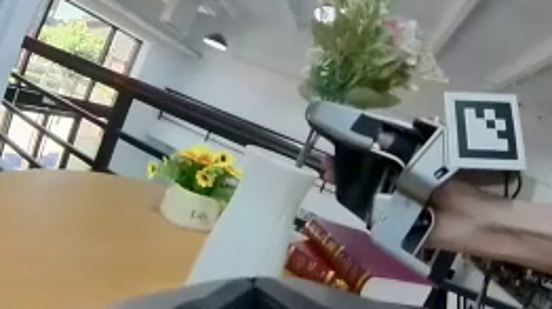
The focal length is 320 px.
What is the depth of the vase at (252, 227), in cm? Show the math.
True span ≈ 6.5 cm
Opposite edges: (223, 214), (286, 243)
Span in the image = √((286 − 223)² + (243 − 214)²) = 69 px
Depth = focal length × true span / span in the image = 320 × 6.5 / 69 = 30.1 cm
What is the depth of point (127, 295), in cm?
34.4
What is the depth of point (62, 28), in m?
4.720
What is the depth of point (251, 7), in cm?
616.0
